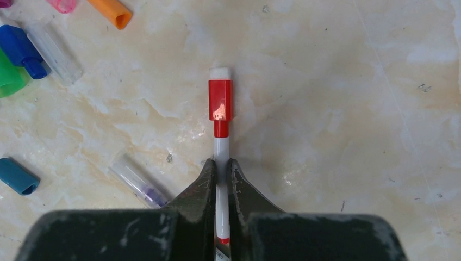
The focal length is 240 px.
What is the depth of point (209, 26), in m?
0.140
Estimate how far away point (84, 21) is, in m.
0.149
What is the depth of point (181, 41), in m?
0.144
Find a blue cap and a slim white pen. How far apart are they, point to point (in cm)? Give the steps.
Blue cap: pixel (18, 48), depth ~ 14.4 cm
Slim white pen: pixel (219, 84), depth ~ 13.3 cm
Gap across the image ~ 12.8 cm
Depth gap = 14.4 - 13.3 = 1.1 cm
Distance = sqrt(gap across the image**2 + depth gap**2) = sqrt(12.8**2 + 1.1**2) = 12.8 cm
